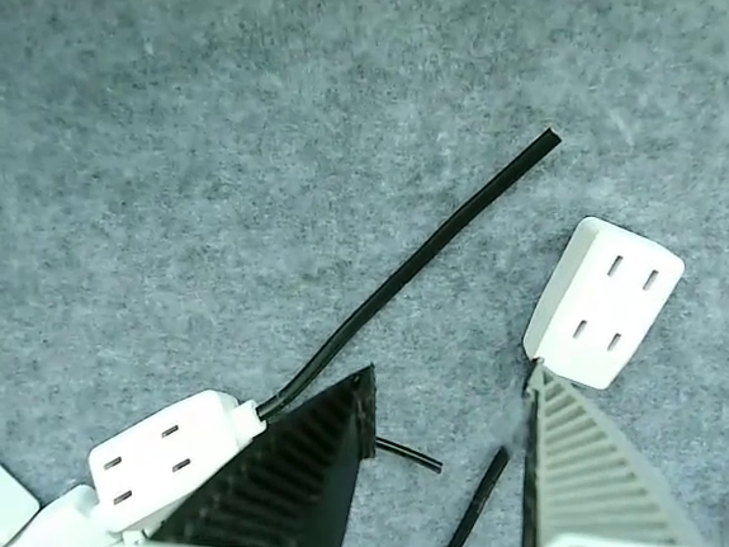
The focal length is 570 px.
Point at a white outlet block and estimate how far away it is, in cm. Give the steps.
Location: (612, 282)
Endpoints: (550, 279), (648, 331)
Span in pixels = √((648 - 550)² + (331 - 279)²) = 111 px
Real span ≈ 3.3 cm
Distance = focal length · real span / span in pixels = 570 · 3.3 / 111 = 16.9 cm
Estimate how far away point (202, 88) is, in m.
0.168
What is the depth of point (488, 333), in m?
0.194
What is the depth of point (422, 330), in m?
0.194
